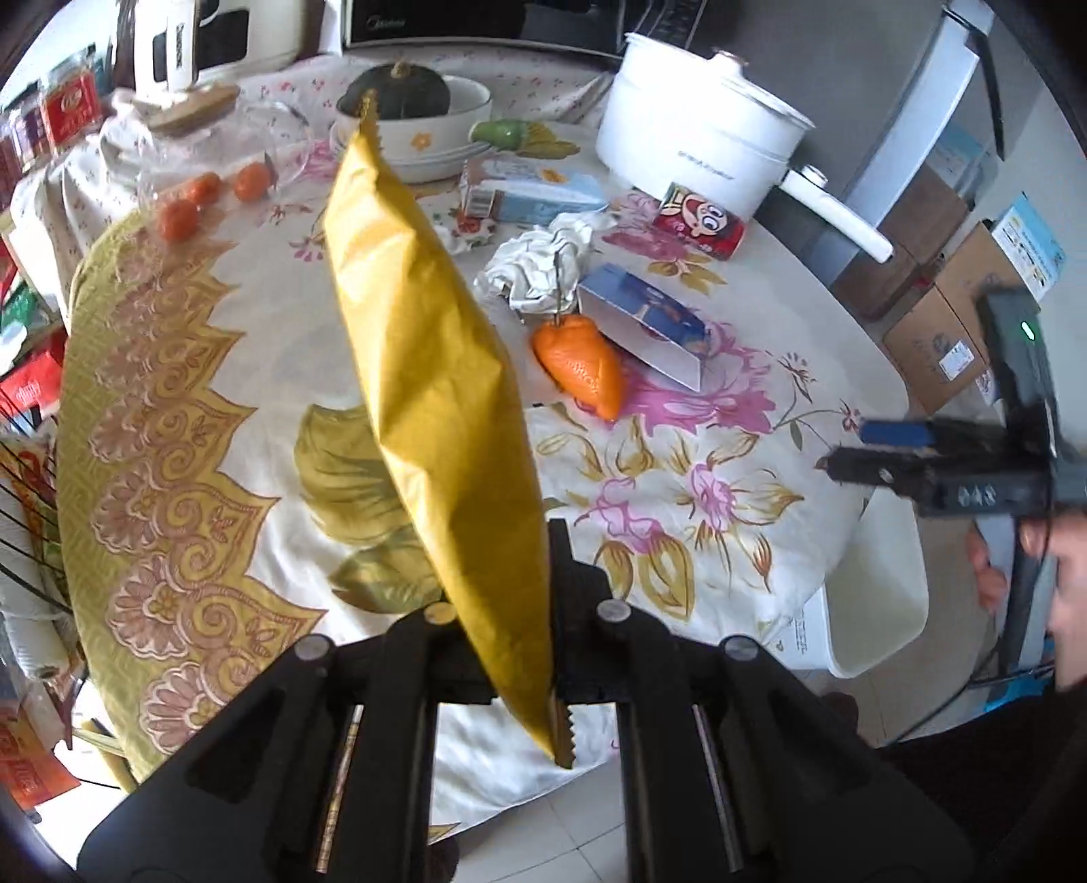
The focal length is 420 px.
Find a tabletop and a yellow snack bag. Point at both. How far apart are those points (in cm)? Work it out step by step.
Tabletop: pixel (204, 435), depth ≈ 18.5 cm
Yellow snack bag: pixel (435, 380), depth ≈ 6.0 cm
Gap across the image ≈ 16.8 cm
Depth gap = 18.5 − 6.0 = 12.5 cm
Total distance = √(gap across the image² + depth gap²) = √(16.8² + 12.5²) = 20.9 cm
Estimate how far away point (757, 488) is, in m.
0.236
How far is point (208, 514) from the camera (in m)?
0.166
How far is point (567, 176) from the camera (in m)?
0.313
